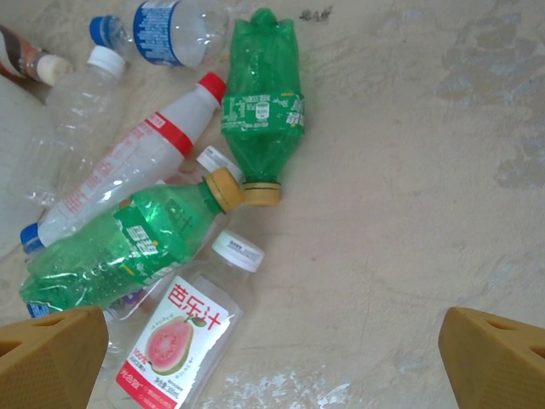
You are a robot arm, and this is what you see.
Q: Which direction, left or right, must x grow across the image so that the green bottle seen at (264, 114) gets a smaller x than the guava-labelled bottle seen at (179, 349)?
A: Left
Q: Which of the green bottle seen at (264, 114) or the guava-labelled bottle seen at (179, 349) has the larger y coordinate if y increases upward in the image?
A: The green bottle
Q: Scanning this photo from top to bottom, which do you reach first, the guava-labelled bottle seen at (179, 349) or the green bottle seen at (264, 114)?
A: The green bottle
Q: Sweeping sideways from the photo's centre, which direction gets you to the edge without ever passing the guava-labelled bottle seen at (179, 349), left or right?
A: Right
